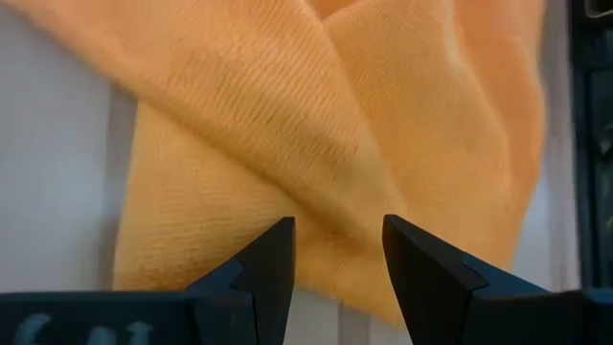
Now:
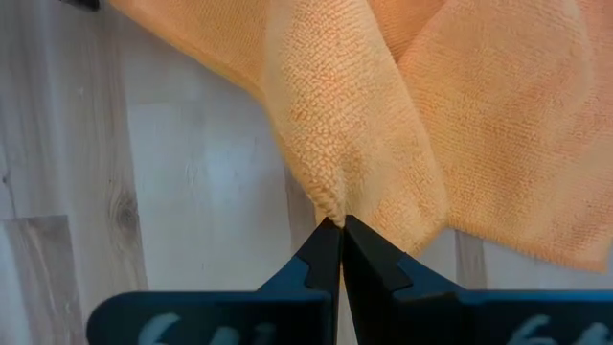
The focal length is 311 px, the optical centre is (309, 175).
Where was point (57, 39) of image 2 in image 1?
out of view
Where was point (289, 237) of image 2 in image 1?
hidden
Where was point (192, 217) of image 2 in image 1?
out of view
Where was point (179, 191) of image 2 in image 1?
out of view
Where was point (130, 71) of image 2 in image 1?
out of view
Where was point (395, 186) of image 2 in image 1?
hidden
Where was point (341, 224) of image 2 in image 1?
on the gripper
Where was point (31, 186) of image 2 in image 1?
out of view
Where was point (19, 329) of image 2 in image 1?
out of view
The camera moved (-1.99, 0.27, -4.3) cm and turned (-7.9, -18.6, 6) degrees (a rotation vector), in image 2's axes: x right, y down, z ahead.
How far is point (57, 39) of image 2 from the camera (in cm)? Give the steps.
Match in image 1: out of view, so can't triangulate
Depth by eye ≈ 17.5 cm
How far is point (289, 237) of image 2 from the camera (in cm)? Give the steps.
Match in image 1: hidden, so can't triangulate
Depth by eye ≈ 17.4 cm
